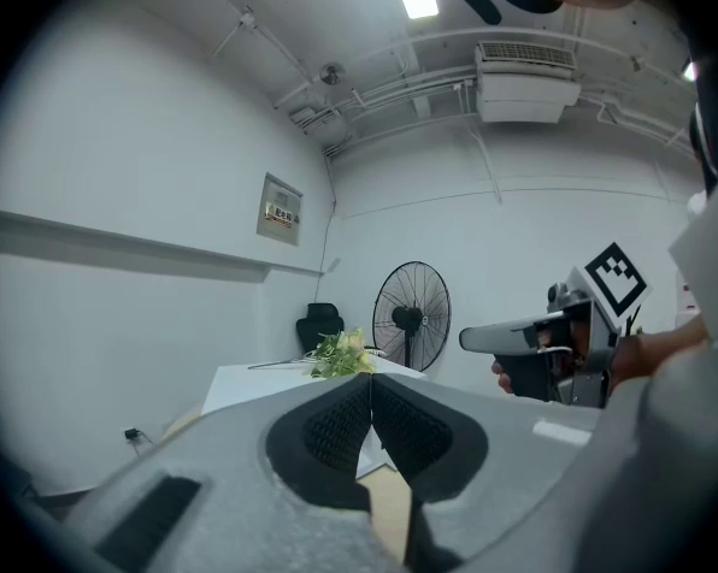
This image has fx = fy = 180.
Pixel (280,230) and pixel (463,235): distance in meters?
around 1.62 meters
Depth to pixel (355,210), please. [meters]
around 1.97 meters
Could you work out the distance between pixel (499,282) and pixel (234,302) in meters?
around 2.12 meters
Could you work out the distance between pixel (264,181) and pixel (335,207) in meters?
around 0.96 meters
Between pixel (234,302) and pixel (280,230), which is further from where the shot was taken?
pixel (280,230)
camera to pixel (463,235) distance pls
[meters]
around 1.46 meters
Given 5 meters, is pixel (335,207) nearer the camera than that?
yes
